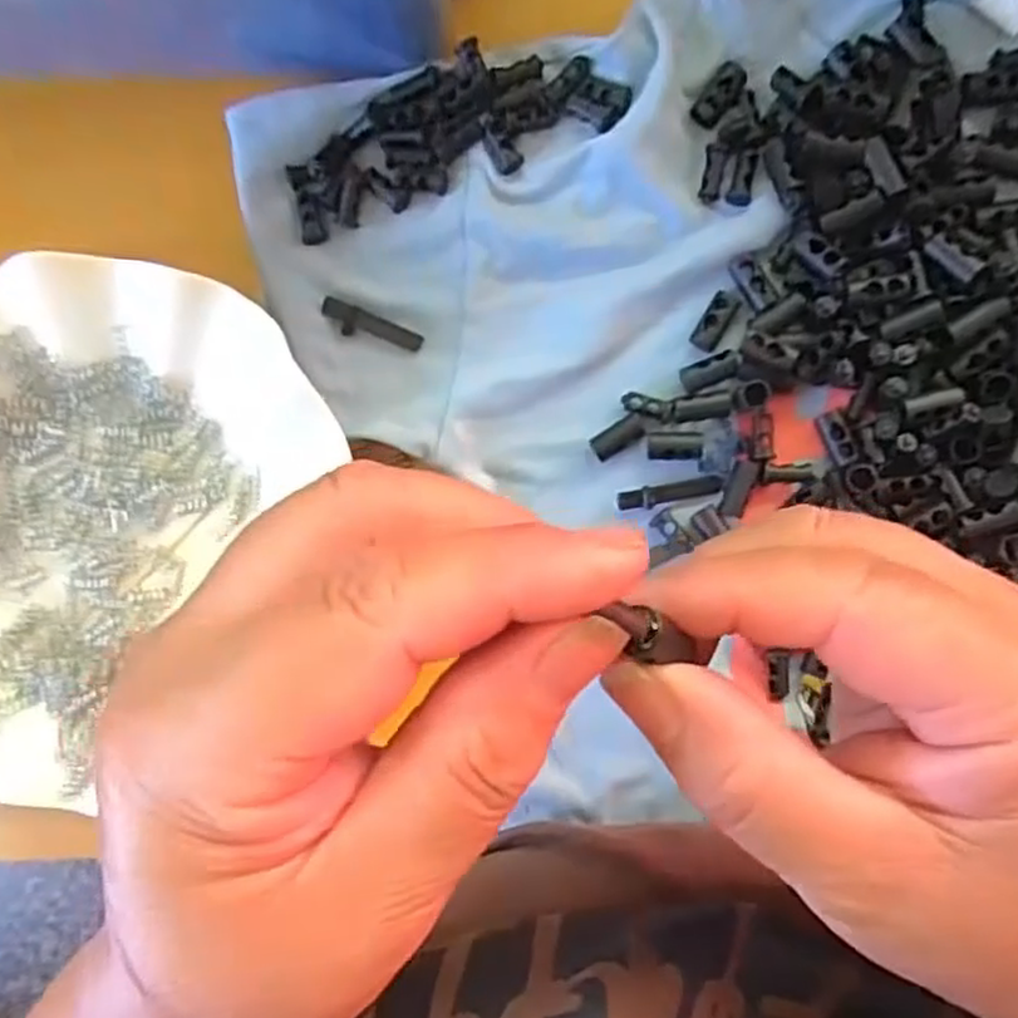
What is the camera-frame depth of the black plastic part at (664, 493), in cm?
28.1
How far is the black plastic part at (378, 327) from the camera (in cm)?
28.8
